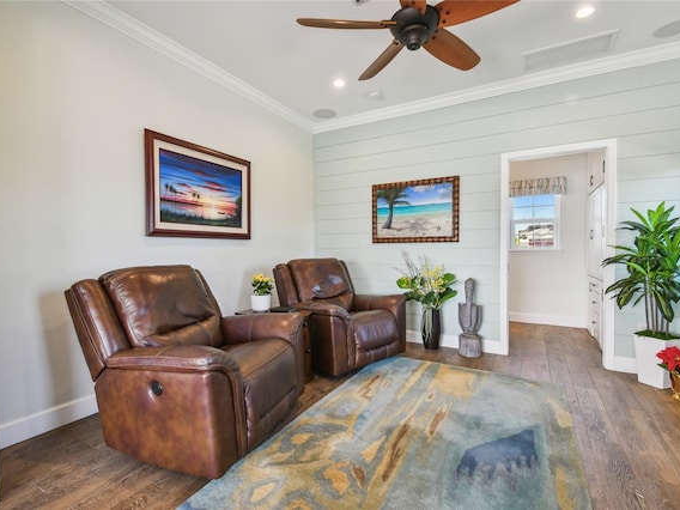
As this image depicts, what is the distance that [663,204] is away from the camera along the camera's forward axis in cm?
271

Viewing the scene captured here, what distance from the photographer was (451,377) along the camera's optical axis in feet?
9.24

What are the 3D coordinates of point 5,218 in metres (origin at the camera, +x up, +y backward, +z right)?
(0.21, -1.88, -1.91)

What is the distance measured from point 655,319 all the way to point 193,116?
14.0 feet

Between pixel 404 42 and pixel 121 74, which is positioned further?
pixel 121 74

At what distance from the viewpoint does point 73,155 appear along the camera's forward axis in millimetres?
2170

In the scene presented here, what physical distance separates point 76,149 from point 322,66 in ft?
6.78

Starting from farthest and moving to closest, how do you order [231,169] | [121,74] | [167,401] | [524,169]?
[524,169] > [231,169] > [121,74] > [167,401]

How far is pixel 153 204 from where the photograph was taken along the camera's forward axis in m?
2.58

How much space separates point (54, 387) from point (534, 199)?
19.1 ft

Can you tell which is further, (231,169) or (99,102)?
(231,169)

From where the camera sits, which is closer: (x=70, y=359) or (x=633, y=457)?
(x=633, y=457)

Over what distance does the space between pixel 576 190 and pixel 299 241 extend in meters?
3.97

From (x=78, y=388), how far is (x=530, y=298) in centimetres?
544

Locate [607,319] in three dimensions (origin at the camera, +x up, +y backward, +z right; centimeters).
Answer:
(-59, -307, 246)

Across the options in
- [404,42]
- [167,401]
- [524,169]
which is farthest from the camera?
[524,169]

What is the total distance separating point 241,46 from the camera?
107 inches

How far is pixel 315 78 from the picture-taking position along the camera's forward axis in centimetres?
325

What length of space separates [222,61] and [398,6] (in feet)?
5.24

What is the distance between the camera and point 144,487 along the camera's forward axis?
1.56 meters

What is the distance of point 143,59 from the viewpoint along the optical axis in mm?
2550

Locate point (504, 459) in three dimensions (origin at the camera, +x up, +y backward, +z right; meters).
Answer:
(-1.05, -1.72, 0.85)

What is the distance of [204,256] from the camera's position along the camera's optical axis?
3032 mm
